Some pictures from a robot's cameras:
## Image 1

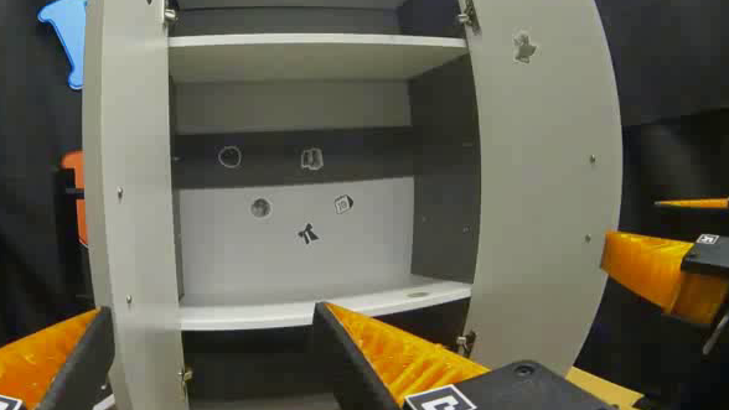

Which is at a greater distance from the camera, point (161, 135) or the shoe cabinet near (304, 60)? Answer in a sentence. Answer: The shoe cabinet near (304, 60) is further.
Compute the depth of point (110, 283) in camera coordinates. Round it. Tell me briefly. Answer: About 0.21 m.
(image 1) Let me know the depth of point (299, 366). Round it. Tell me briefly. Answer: 0.70 m or so.
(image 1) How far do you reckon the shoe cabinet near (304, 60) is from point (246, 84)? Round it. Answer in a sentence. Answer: I get 0.19 m.
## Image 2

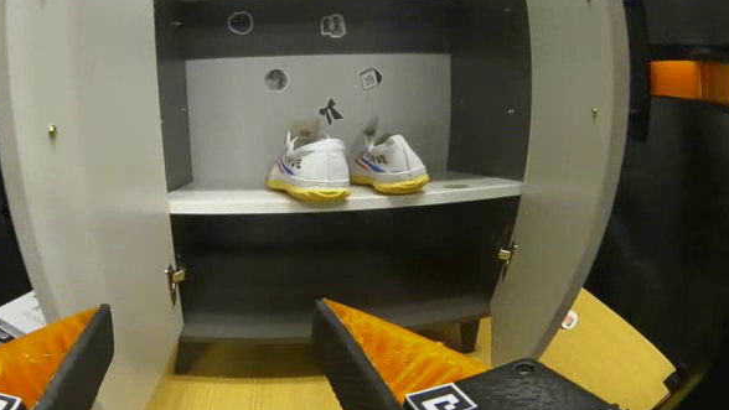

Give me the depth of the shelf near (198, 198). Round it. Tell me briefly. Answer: Around 0.44 m.
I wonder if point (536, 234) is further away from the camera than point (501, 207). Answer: No
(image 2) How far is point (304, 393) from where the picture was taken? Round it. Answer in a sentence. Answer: Point (304, 393) sits about 0.52 m away.
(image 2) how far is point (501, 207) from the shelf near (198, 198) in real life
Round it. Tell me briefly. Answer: ~0.41 m
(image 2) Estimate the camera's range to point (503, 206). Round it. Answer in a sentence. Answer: It's about 0.55 m away.
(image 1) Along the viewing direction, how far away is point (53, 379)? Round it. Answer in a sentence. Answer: It's roughly 0.08 m from the lens.
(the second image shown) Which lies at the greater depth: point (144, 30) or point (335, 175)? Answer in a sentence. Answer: Point (335, 175) sits farther back.
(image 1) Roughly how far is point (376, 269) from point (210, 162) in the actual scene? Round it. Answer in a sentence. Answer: It's about 0.44 m.
